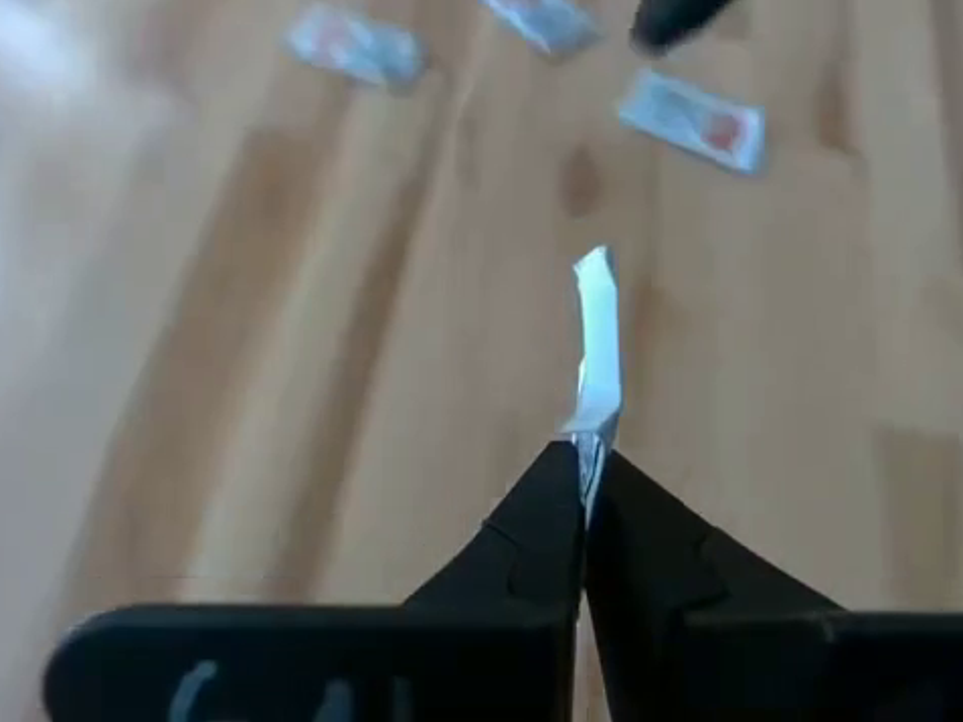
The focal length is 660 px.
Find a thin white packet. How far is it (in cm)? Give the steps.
Location: (709, 126)
Endpoints: (628, 97), (764, 145)
Span in pixels = √((764 - 628)² + (145 - 97)²) = 144 px
Actual span ≈ 6.7 cm
Depth = focal length · actual span / span in pixels = 660 · 6.7 / 144 = 30.7 cm
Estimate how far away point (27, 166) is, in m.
0.29
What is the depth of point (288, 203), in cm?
28.1
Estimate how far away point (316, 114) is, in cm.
30.3
